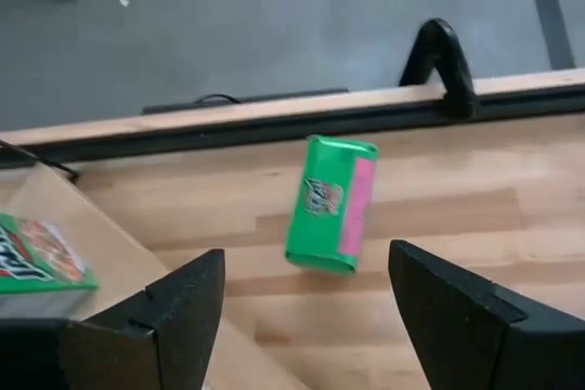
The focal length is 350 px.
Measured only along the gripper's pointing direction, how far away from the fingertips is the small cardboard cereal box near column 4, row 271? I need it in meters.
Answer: Along where the gripper points, the separation between its tips and the small cardboard cereal box near column 4, row 271 is 0.089 m.
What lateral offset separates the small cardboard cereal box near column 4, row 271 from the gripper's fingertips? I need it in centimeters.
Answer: I need to move sideways to line up with the small cardboard cereal box near column 4, row 271, and the move is 17.9 cm to the left.
